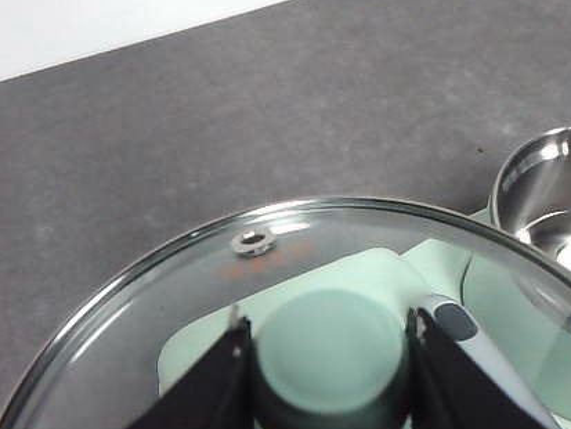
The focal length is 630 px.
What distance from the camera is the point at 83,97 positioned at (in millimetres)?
605

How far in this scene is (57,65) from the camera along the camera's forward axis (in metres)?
0.634

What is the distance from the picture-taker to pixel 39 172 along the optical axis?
54.8 cm

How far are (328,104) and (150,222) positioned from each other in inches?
7.95

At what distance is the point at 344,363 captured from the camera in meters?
0.110

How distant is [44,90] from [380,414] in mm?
582

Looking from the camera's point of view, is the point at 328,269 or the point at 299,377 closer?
the point at 299,377

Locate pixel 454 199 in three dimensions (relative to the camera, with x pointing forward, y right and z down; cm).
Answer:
(52.1, 14.2, -1.2)

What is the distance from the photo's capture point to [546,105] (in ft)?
1.923

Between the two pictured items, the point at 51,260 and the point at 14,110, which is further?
the point at 14,110

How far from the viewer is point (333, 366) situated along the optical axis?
0.110m

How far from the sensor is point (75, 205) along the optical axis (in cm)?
52.6

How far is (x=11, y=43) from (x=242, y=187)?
10.32 inches

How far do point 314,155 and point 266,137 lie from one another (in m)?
0.049

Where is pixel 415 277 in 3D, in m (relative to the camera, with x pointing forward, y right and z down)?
(0.190, 0.040, 0.019)

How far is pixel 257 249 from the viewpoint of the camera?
0.183 meters

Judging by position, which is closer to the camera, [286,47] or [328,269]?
[328,269]
